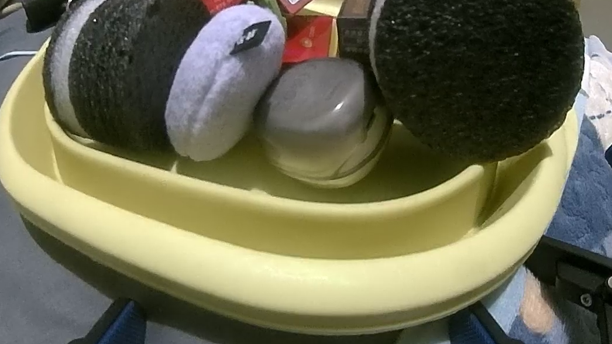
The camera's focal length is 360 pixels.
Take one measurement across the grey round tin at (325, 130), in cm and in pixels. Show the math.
Real size ≈ 4.7 cm
Edges: (293, 64), (351, 184)
Size in pixels = √((351 - 293)² + (184 - 64)²) = 133 px
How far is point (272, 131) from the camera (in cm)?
11.8
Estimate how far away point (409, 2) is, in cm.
8.2
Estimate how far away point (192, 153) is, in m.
0.122
